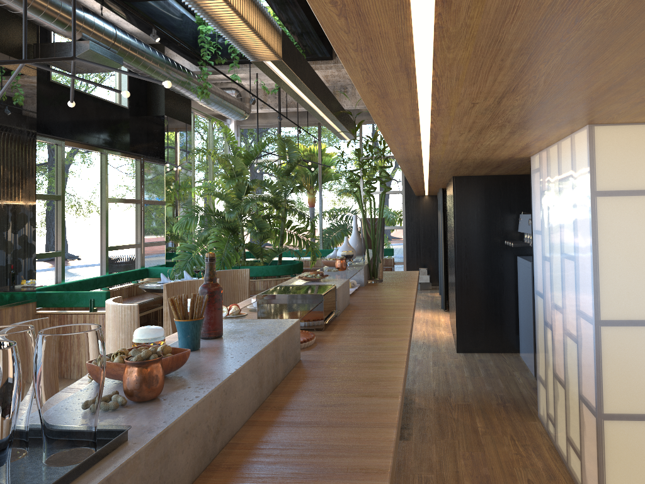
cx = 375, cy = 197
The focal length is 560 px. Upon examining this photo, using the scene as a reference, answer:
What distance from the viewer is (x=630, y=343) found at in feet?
9.17

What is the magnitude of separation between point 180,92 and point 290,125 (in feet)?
15.5

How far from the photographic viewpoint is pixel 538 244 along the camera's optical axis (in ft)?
13.7

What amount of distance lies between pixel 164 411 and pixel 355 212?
11835 mm

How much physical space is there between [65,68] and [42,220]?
6.07 ft

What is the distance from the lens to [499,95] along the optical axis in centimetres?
210

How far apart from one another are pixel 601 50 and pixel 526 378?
4450 mm

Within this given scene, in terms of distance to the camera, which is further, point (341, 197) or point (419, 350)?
point (341, 197)

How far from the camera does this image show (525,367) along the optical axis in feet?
18.9

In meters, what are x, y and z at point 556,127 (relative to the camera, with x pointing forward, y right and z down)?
(2.93, 0.94, -0.36)

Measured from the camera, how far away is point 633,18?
50.9 inches

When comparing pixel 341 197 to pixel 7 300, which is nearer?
pixel 7 300

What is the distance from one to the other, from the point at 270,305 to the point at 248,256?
34.5ft

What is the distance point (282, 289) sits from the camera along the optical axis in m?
2.83

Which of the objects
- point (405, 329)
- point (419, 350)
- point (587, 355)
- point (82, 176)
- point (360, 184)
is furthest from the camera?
point (360, 184)

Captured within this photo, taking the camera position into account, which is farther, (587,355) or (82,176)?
(82,176)

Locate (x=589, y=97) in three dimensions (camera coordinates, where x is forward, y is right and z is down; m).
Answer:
(2.17, 0.83, -0.39)

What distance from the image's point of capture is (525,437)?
155 inches

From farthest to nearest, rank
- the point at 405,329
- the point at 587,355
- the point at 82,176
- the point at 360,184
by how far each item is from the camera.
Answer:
the point at 360,184, the point at 82,176, the point at 587,355, the point at 405,329

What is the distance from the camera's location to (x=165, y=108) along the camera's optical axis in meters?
9.03

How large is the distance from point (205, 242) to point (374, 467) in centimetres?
840

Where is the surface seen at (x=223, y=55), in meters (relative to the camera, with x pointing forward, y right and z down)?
(8.59, -2.34, -2.18)

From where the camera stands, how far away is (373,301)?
3.50 metres
